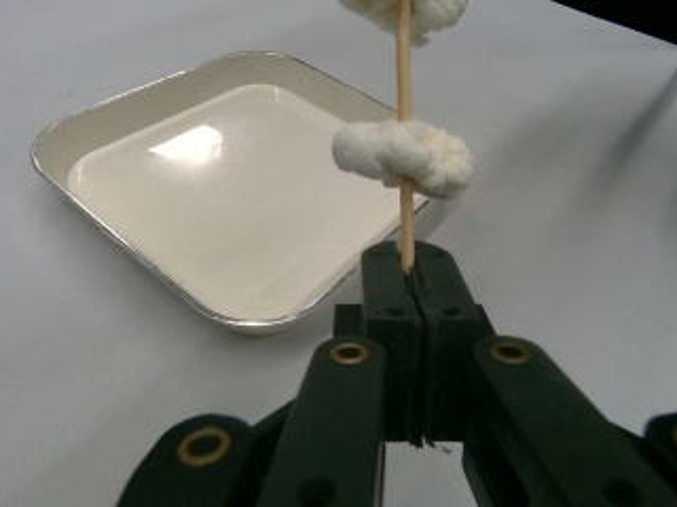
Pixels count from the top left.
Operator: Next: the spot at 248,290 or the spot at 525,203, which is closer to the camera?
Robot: The spot at 248,290
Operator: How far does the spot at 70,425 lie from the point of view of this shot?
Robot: 6 inches
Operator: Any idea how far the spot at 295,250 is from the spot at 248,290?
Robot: 1 inch
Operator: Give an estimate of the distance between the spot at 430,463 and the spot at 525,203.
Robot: 6 inches
